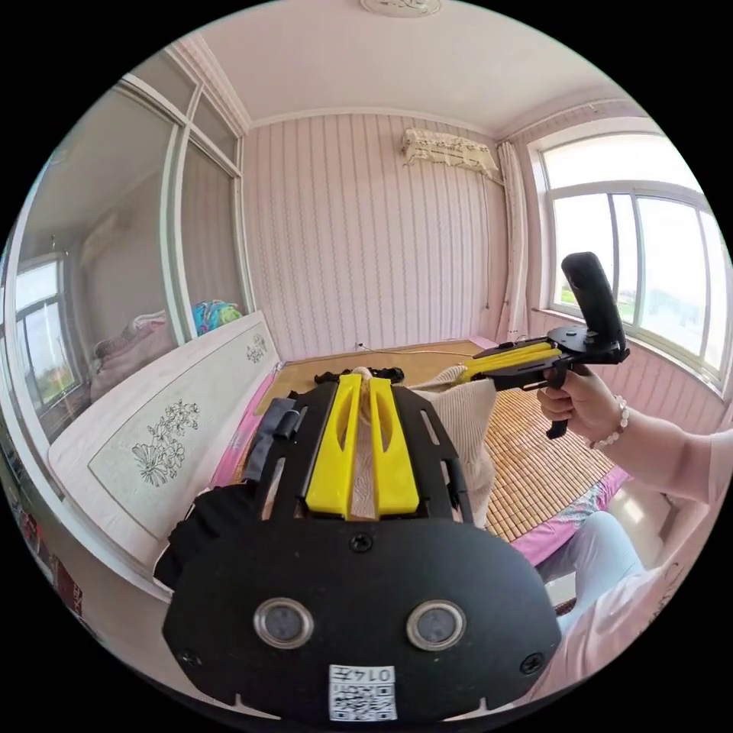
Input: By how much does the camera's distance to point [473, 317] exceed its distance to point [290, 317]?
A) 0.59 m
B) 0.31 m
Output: B
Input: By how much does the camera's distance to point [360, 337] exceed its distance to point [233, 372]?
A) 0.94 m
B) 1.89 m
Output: A
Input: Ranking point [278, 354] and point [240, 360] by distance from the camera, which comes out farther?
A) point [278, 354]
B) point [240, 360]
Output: A
